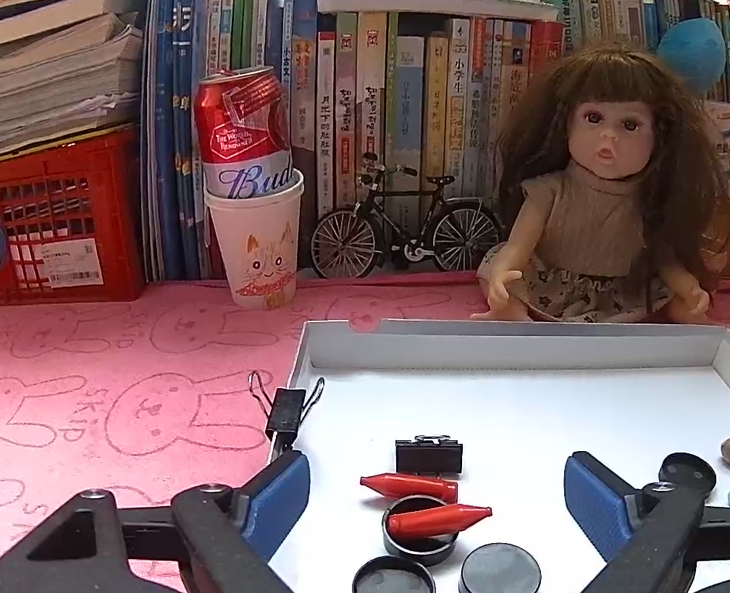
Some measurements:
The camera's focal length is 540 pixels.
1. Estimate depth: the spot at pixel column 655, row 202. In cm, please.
Approx. 36.4 cm
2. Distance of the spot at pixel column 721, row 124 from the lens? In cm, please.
Approx. 42.2 cm
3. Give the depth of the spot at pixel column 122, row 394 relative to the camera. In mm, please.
Approx. 323 mm
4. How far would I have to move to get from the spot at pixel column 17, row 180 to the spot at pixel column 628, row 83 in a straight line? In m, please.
Approx. 0.493 m
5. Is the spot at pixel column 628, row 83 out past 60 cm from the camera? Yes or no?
No
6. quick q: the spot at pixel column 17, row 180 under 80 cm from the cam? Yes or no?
Yes
